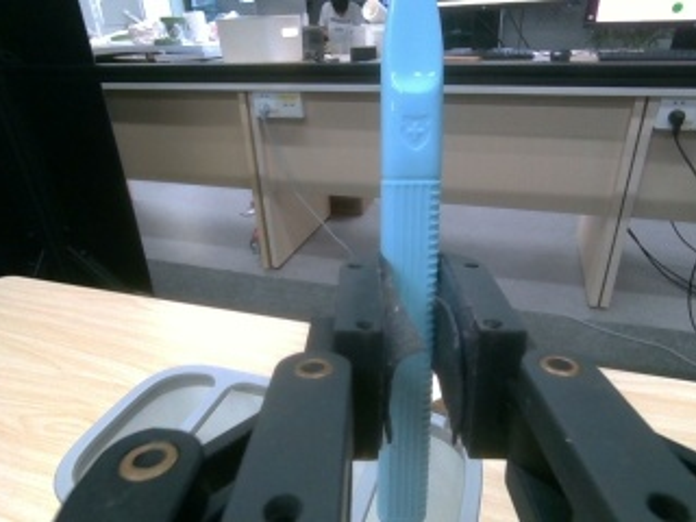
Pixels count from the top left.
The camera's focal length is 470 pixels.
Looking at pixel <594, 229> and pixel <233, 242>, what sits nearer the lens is pixel <594, 229>.
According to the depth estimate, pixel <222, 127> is 157 cm from the camera.
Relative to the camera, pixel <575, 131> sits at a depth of 133 cm.
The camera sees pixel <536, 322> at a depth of 157 cm.
